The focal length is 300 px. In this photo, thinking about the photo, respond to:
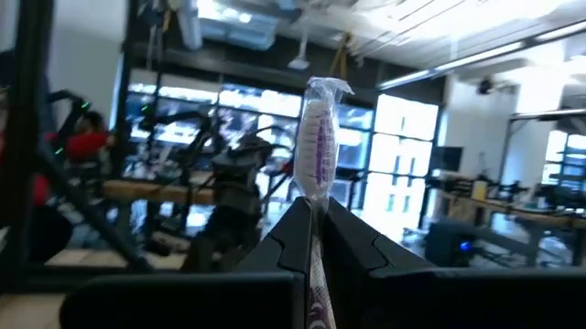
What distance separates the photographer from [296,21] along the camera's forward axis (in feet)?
12.38

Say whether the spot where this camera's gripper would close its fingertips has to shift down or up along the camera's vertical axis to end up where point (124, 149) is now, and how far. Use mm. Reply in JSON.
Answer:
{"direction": "up", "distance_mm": 94}

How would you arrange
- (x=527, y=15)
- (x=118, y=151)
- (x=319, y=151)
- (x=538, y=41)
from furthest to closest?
(x=527, y=15)
(x=538, y=41)
(x=118, y=151)
(x=319, y=151)

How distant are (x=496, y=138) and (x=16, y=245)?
5.40m

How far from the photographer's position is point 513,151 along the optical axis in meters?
3.67

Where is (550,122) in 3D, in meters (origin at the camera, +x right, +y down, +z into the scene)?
(3.285, -0.499, 3.737)

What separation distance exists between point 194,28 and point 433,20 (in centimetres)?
291.2

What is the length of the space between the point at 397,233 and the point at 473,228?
1105 millimetres

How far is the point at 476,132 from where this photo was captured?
4.59 metres

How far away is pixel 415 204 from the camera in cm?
459.1

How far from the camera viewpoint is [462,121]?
460.6 cm

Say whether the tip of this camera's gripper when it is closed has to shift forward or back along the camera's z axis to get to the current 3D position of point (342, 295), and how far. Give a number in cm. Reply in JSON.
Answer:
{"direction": "back", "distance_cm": 3.2}

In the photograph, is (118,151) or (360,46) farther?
(360,46)

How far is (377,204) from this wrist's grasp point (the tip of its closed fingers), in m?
4.81

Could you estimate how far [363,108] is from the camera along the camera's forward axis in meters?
4.67

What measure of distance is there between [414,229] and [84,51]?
4510 mm

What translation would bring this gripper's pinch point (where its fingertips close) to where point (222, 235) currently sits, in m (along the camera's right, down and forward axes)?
(-0.106, 0.084, 0.307)

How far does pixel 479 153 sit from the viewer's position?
447.7 centimetres

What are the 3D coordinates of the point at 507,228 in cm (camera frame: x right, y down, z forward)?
(223.5, 68.1, 305.3)

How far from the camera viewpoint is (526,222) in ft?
9.16

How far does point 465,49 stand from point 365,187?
7.602 ft

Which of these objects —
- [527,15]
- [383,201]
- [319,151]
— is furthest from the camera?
[383,201]

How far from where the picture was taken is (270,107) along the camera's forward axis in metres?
4.38

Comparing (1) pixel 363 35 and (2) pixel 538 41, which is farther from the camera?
(1) pixel 363 35

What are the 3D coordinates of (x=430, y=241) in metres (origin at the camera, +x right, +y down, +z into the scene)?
(1.519, 0.868, 3.237)

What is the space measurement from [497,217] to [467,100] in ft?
7.23

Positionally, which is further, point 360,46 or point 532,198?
point 360,46
